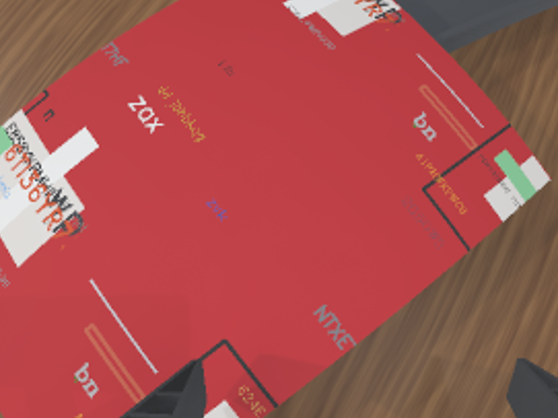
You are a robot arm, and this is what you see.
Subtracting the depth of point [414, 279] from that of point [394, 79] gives 2.4 centimetres.
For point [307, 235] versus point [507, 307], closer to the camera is point [307, 235].
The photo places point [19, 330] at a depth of 14.5 centimetres.
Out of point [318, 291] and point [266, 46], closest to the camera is point [318, 291].
